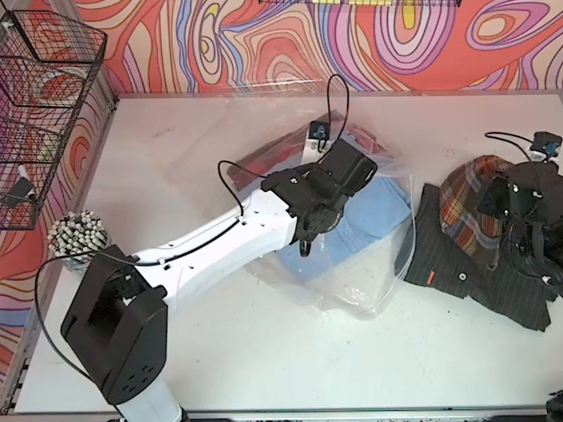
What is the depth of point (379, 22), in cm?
112.4
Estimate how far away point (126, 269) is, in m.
0.466
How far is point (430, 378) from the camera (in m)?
0.821
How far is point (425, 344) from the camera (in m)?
0.849
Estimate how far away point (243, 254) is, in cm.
52.5
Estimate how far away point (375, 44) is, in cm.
117.1
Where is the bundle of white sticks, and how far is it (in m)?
(74, 233), 0.774 m
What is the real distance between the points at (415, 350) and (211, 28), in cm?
79.8
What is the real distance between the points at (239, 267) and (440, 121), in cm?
77.7
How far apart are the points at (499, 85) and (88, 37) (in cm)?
95.9
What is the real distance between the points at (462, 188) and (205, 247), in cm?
53.9
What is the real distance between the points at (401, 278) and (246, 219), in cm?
44.8
